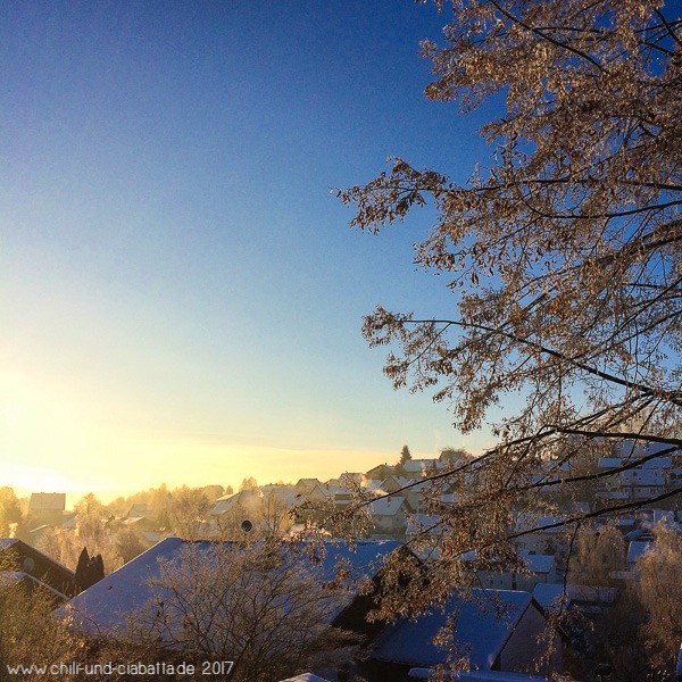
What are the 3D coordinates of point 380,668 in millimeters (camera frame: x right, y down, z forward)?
(1001, 8374, 15398)

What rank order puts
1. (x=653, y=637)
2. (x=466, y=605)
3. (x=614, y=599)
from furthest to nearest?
(x=614, y=599)
(x=653, y=637)
(x=466, y=605)

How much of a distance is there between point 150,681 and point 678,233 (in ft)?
34.5

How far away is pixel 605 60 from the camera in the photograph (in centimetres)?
561

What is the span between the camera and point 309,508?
6926mm

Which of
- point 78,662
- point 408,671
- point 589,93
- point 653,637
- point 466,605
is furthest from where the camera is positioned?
point 653,637

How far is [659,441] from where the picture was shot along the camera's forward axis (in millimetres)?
5820

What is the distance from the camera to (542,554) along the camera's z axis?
155ft

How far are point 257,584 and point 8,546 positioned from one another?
19470 mm

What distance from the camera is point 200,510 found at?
57.0 feet

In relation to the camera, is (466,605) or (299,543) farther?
(466,605)

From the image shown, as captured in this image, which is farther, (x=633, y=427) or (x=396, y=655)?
(x=396, y=655)

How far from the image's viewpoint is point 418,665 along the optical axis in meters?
14.8

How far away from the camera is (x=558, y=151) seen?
5137 millimetres

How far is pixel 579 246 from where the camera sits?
6.02 meters

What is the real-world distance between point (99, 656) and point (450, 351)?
827 cm

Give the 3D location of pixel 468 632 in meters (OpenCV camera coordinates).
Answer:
(3.40, 7.76, 16.05)

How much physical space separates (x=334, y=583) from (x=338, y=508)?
0.84m

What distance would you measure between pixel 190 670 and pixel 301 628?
223 centimetres

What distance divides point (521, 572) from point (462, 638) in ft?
36.2

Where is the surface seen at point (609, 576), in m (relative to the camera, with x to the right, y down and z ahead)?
(17.36, 15.23, 38.94)

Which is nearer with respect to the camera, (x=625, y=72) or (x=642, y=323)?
(x=625, y=72)

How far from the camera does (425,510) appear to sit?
23.3ft
